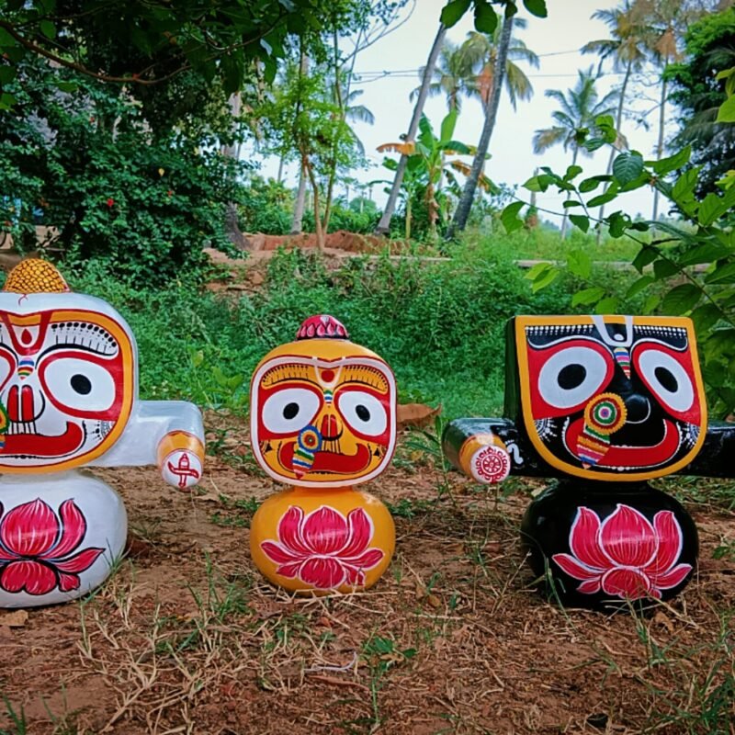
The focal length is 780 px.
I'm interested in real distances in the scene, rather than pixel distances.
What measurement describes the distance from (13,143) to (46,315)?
19.9 ft

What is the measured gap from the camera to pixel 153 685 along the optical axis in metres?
1.66

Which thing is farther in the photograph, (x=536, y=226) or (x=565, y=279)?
(x=536, y=226)

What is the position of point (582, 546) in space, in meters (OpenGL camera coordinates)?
(0.57, -0.48, -2.07)

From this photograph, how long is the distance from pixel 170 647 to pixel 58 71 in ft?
23.4

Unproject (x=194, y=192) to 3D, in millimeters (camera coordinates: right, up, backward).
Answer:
(-1845, 1865, -8258)

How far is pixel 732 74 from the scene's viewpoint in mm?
2035

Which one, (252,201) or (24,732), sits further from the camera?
(252,201)

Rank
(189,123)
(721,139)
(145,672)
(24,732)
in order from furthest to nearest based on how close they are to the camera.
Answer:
(721,139)
(189,123)
(145,672)
(24,732)

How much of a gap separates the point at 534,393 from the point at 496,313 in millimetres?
6163

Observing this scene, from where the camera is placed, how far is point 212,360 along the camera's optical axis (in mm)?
6391

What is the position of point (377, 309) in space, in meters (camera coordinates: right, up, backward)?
(0.10, 0.61, -8.13)

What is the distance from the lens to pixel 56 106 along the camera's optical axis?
7418mm

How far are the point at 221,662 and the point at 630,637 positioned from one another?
1016mm

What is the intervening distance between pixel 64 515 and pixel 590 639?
141cm

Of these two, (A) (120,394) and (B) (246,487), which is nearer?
(A) (120,394)

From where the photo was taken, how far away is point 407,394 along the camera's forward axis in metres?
5.05

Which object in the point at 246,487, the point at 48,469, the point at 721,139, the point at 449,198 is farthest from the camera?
the point at 449,198

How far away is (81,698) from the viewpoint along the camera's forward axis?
1.62 m

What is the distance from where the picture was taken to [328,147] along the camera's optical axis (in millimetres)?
10898

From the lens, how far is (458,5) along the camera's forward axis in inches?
69.1

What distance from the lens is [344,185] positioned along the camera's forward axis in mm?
15438

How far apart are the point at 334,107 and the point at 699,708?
10.1 meters
